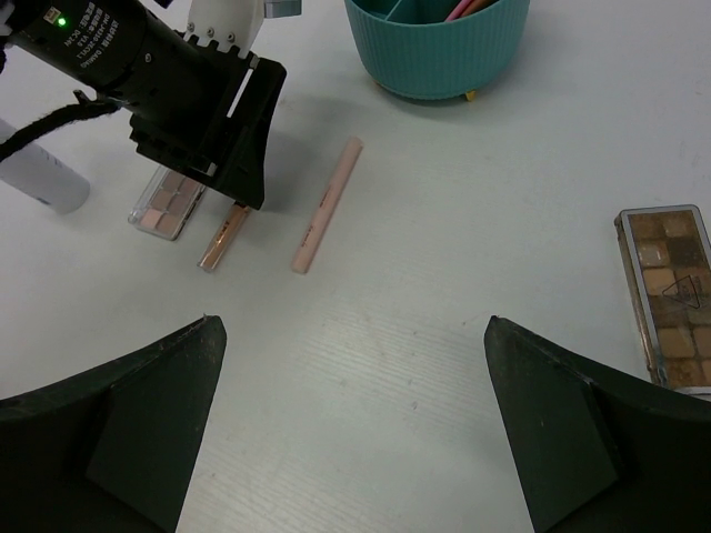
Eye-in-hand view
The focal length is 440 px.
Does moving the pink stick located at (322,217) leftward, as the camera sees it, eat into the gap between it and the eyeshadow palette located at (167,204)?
yes
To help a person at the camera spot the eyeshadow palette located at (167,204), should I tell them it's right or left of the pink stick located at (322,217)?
left
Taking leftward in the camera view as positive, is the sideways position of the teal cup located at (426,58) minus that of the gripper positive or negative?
negative
